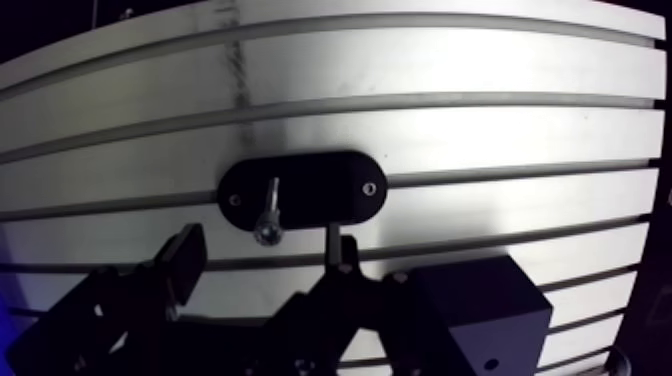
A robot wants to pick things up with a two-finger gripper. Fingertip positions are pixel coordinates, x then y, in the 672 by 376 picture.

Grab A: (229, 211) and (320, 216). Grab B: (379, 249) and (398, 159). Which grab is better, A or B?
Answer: A

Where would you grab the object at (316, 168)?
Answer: [[330, 137], [333, 234]]

